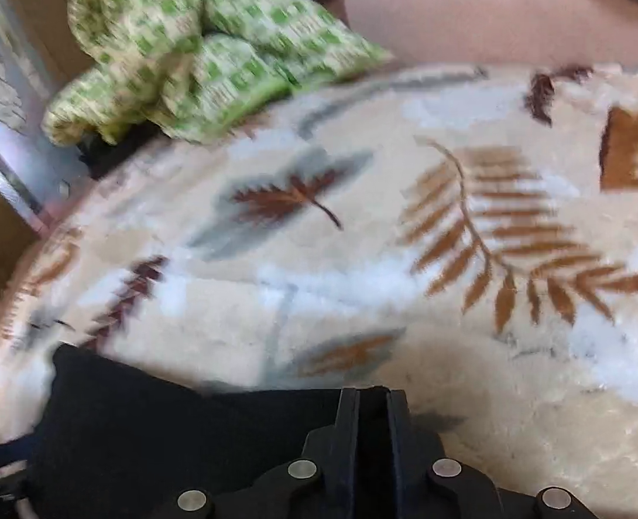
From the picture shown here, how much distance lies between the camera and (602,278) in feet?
0.46

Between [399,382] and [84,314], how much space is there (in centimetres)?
30.5

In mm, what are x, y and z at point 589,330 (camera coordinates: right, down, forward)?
(119, 29, 125)

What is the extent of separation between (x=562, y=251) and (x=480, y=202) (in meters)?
0.06

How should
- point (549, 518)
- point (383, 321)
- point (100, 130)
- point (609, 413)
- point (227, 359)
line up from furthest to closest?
point (100, 130), point (227, 359), point (383, 321), point (609, 413), point (549, 518)

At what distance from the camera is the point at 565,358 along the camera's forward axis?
4.82 inches

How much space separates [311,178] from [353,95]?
0.523ft

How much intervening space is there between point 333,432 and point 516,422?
8.0 cm

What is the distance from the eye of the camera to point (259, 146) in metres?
0.38

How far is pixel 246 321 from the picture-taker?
8.33 inches

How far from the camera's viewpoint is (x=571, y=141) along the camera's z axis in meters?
0.21

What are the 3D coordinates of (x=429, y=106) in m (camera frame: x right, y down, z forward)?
(0.098, -0.147, 0.308)

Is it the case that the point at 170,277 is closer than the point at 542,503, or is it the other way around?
the point at 542,503

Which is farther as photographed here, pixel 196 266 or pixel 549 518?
pixel 196 266

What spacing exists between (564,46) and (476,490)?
0.48 m

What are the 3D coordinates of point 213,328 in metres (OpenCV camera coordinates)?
(-0.068, 0.042, 0.219)

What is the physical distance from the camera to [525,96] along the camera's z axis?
0.27m

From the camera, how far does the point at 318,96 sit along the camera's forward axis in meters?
0.40

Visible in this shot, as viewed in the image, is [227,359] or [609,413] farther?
[227,359]

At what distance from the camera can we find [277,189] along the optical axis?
0.30 m

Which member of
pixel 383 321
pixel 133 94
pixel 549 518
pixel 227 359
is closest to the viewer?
pixel 549 518

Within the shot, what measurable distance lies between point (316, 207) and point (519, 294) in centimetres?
15.8

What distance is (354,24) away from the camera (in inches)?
17.39
